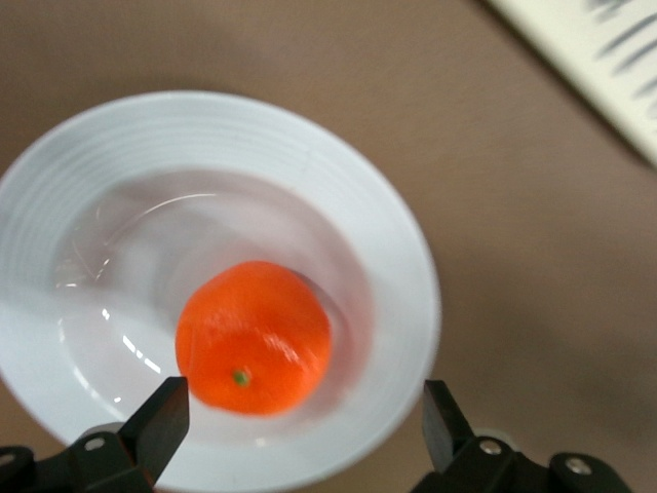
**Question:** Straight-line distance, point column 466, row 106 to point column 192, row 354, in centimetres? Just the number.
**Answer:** 16.9

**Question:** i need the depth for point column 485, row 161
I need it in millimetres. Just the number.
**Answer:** 196

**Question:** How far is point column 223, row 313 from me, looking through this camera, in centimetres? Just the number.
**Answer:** 17.0

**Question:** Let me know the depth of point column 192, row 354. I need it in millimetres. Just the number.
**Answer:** 173

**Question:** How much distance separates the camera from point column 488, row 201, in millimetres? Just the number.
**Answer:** 202

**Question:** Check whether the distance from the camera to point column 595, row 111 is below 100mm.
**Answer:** no

